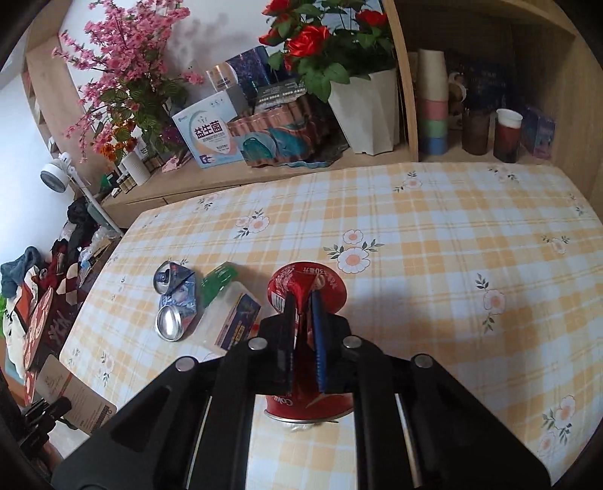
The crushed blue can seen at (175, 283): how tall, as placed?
0.038m.
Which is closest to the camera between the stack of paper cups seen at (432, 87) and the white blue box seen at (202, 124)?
The stack of paper cups.
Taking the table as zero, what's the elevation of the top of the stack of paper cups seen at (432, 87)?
0.182m.
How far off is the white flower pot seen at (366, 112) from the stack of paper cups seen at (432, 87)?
0.149m.
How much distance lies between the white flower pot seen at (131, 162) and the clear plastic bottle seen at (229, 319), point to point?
1.223m.
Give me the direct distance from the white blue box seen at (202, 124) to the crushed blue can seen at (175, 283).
0.551m.
